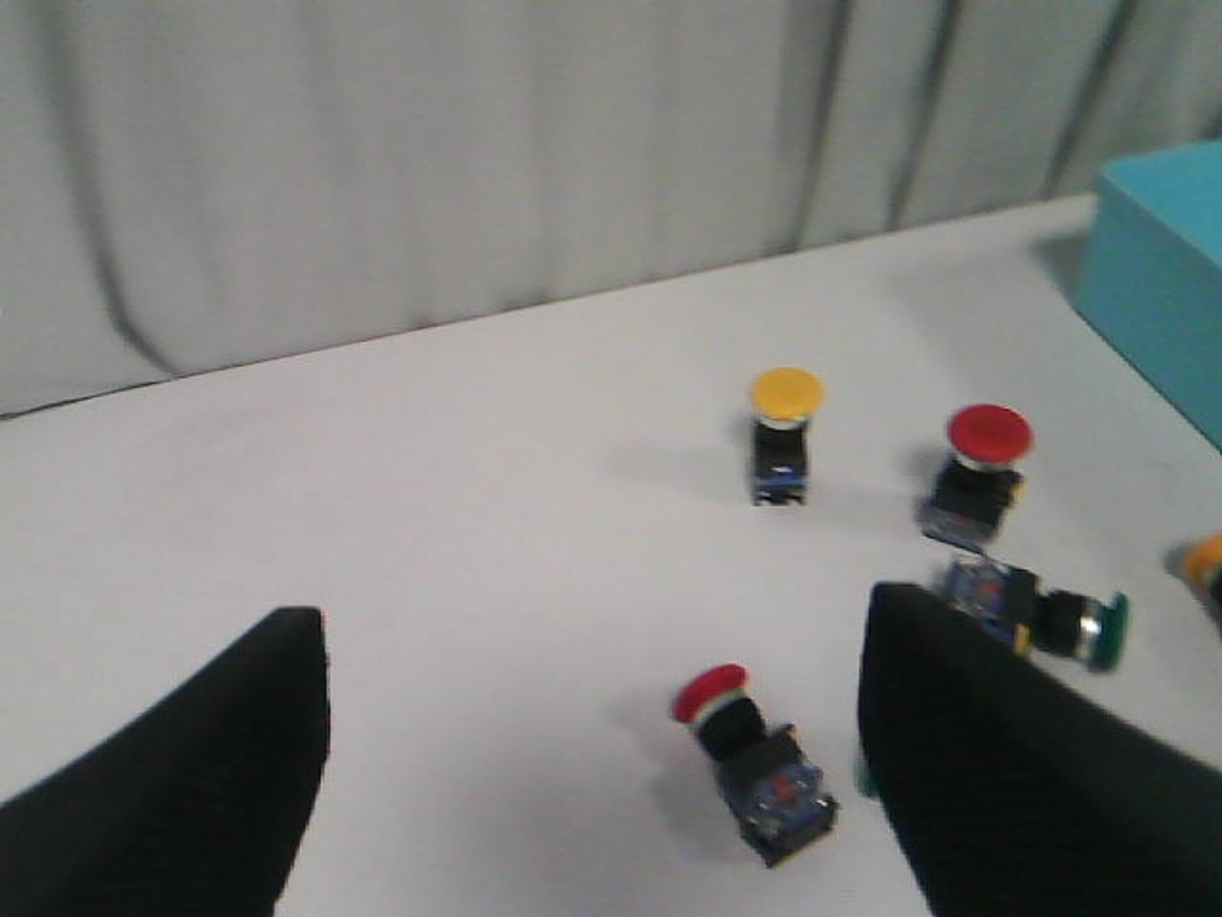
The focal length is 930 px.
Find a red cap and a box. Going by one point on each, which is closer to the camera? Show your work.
Red cap: pixel (990, 434), depth ≈ 45.2 cm
Box: pixel (1152, 276), depth ≈ 53.7 cm
Compare the depths: 45.2 < 53.7
Closer: red cap
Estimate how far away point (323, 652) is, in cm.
11.0
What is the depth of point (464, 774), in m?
0.429
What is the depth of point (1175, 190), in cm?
57.5
